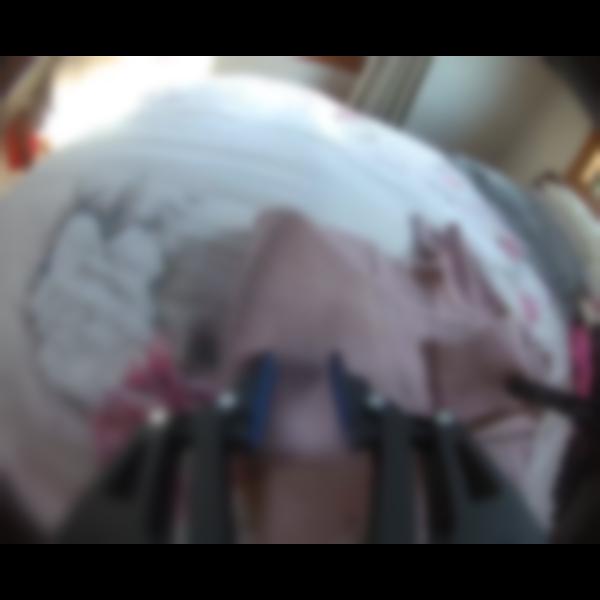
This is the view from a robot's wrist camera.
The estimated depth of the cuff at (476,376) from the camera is 145 mm.
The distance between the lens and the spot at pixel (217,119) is 263 mm.
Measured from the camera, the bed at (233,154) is 216 mm away.
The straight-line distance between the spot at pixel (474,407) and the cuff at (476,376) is 28 mm.
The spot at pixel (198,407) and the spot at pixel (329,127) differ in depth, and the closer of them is the spot at pixel (198,407).
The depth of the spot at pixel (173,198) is 162 mm.
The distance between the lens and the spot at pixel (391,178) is 338 mm.
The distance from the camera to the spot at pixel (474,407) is 133 mm.
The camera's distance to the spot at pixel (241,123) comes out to 277 mm.
